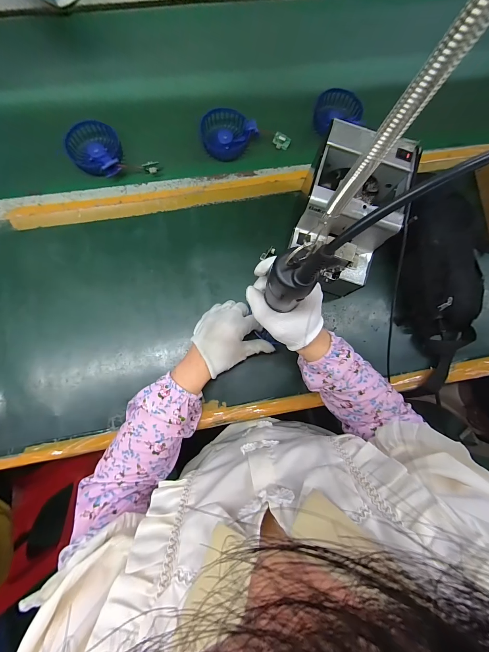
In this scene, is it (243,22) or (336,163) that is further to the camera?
(243,22)

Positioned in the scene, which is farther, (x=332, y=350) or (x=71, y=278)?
(x=71, y=278)

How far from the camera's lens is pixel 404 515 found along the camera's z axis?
0.220 m

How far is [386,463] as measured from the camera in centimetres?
26.9

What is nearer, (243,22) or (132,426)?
(132,426)

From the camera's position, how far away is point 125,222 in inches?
18.17

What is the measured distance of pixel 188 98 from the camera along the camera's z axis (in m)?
0.531

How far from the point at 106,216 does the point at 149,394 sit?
31.2cm

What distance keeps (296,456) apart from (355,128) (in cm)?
40.6

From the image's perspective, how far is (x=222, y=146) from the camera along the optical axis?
482 mm

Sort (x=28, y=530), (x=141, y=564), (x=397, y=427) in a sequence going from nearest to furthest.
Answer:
(x=141, y=564) < (x=397, y=427) < (x=28, y=530)

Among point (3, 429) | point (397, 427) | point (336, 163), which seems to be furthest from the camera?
point (3, 429)

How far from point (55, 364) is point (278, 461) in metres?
0.373

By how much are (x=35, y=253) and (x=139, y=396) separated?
1.010 feet

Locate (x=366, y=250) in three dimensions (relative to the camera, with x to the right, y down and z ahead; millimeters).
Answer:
(178, -110, 388)

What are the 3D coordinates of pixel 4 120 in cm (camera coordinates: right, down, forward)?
(-44.3, -38.0, 49.4)

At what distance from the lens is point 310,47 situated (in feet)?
1.687

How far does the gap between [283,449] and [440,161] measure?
564 mm

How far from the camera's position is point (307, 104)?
0.501 m

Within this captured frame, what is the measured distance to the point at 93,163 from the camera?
475 millimetres

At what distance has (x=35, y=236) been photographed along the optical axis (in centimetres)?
45.5

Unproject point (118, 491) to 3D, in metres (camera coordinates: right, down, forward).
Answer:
(-0.157, 0.208, 0.335)

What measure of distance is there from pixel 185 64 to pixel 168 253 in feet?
1.283
